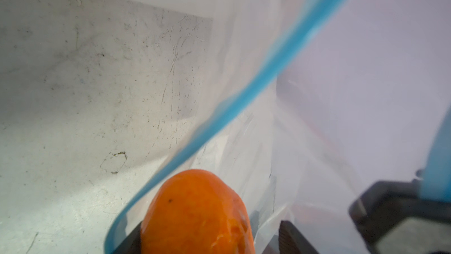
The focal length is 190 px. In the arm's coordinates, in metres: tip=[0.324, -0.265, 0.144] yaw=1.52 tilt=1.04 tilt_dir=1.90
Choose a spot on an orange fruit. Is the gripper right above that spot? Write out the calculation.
Orange fruit: pixel (198, 232)
Where the gripper would land: (216, 234)
Error right in the image ≈ -0.018 m
Error up in the image ≈ 0.012 m
Image right, in the arm's axes = (cos(yaw), sin(yaw)) = (cos(1.52), sin(1.52)) = (0.051, 0.999)
Image up, in the arm's axes = (-sin(yaw), cos(yaw)) = (-0.999, 0.051)
Move = error right * image right + error up * image up = -0.018 * (0.051, 0.999) + 0.012 * (-0.999, 0.051) = (-0.013, -0.017) m
Target = tip + move = (0.324, -0.265) + (-0.013, -0.017) = (0.311, -0.282) m
Distance to move = sqrt((-0.013)^2 + (-0.017)^2) = 0.021 m
Lined up (within 0.02 m)? 0.021 >= 0.02, so no
